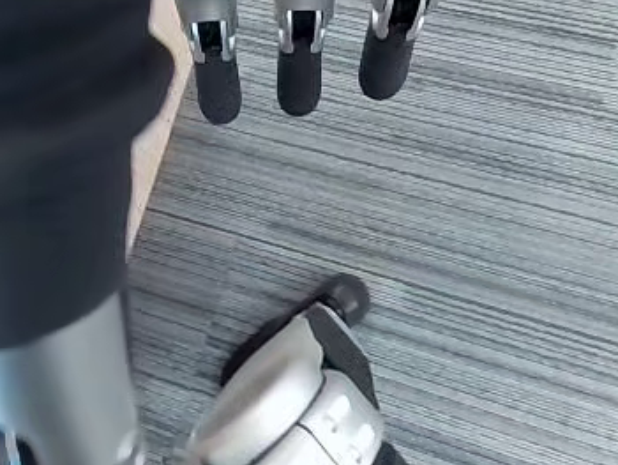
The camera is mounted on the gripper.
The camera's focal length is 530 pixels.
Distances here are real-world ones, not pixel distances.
Give me the direct distance from point <445, 361> to point <350, 264>.
Answer:
Approx. 14.0 centimetres.
What's the range from the camera to point <445, 361>?
Answer:
Approx. 58.5 centimetres.
Give the depth of point <444, 94> relative to the camera.
Answer:
Approx. 63.4 centimetres.
What depth would a depth sensor at the camera report for point <158, 239>?
Answer:
Approx. 61.6 centimetres.
depth of point <482, 359>
Answer:
Approx. 58.6 centimetres.
